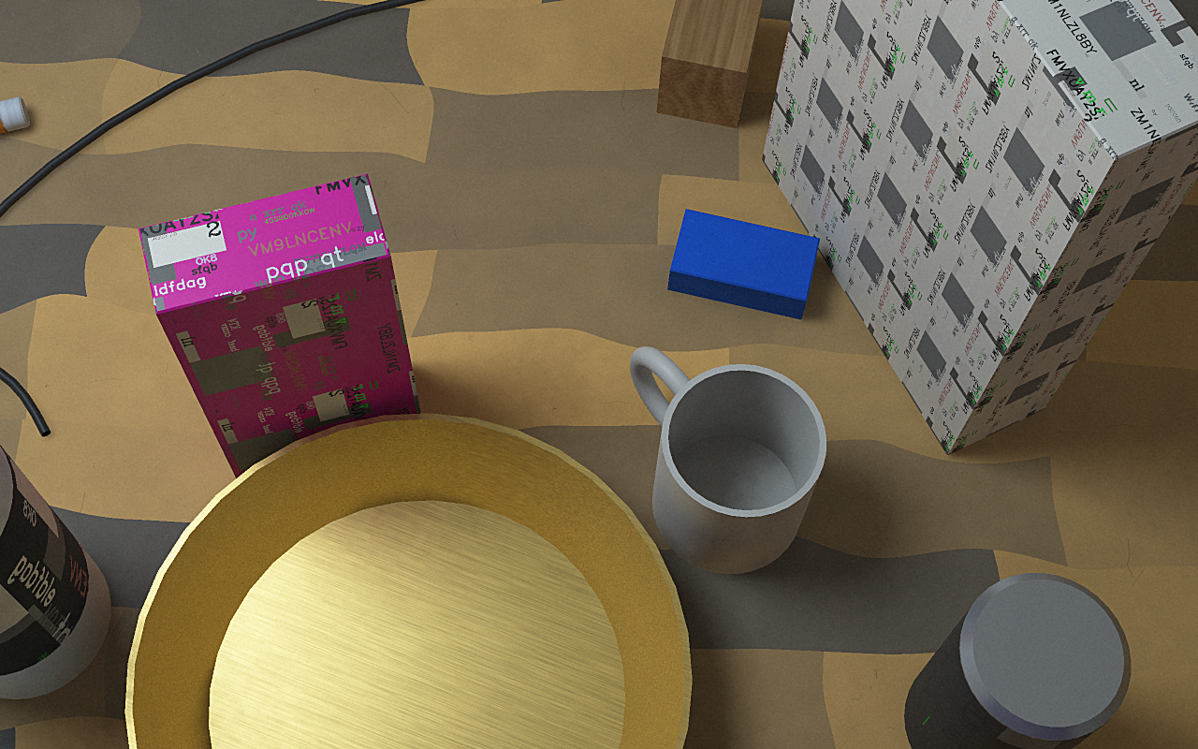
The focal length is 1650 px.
Estimate how far from the lens the block at (743, 264) is.
[A] 241.7 cm
[B] 140.3 cm
[C] 81.5 cm
[C]
How far is the mug at (730, 461) from me, looking through this camera?
[A] 819.3 cm
[B] 375.7 cm
[C] 172.3 cm
[D] 79.0 cm
[D]
The box at (284, 315) — depth?
[A] 65.5 cm
[B] 38.8 cm
[A]
What is the distance between the box at (284, 315) and the mug at (730, 461), measured point to point?
[A] 11.2 cm
[B] 24.0 cm
[B]
How much distance separates the camera from the surface at (948, 719)?
[A] 97.3 cm
[B] 141.6 cm
[C] 66.9 cm
[C]
Estimate the camera's range to the surface at (690, 474).
[A] 78.7 cm
[B] 25.7 cm
[C] 137.5 cm
[D] 45.0 cm
[A]
Depth of the surface at (235, 704) from the viewer?
[A] 256.4 cm
[B] 169.1 cm
[C] 111.5 cm
[D] 73.5 cm
[D]
